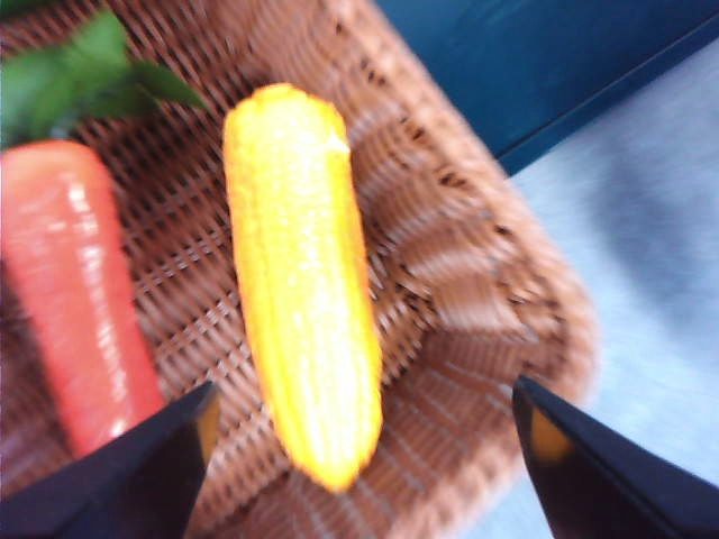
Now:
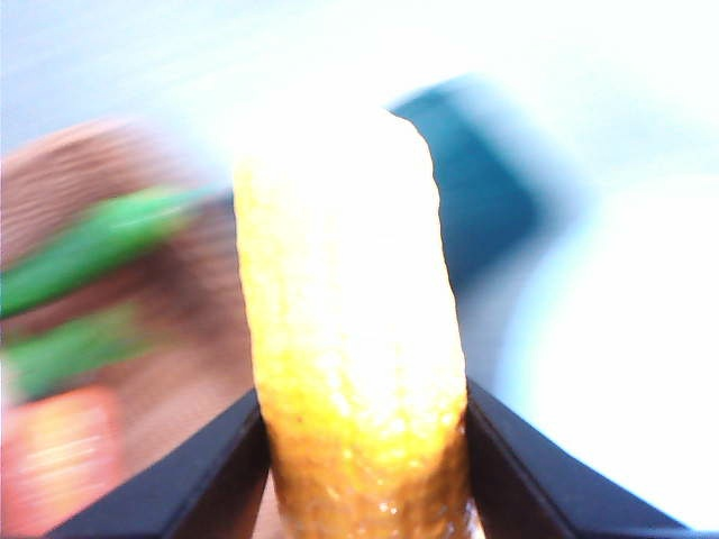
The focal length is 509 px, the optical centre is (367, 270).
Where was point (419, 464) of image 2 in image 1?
moved
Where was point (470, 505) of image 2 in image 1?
moved
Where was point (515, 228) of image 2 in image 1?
out of view
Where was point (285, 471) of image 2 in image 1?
moved
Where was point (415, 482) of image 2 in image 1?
moved
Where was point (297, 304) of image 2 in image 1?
moved
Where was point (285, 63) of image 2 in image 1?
out of view
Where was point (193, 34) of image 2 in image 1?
out of view
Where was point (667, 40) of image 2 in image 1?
out of view
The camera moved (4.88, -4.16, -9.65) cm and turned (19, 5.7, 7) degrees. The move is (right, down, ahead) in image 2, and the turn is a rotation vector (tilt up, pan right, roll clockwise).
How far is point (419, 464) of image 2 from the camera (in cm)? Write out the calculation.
Match in image 1: it moved, so can't triangulate
Estimated depth: about 8.8 cm
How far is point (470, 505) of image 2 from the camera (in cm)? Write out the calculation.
Match in image 1: it moved, so can't triangulate
Estimated depth: about 10.3 cm
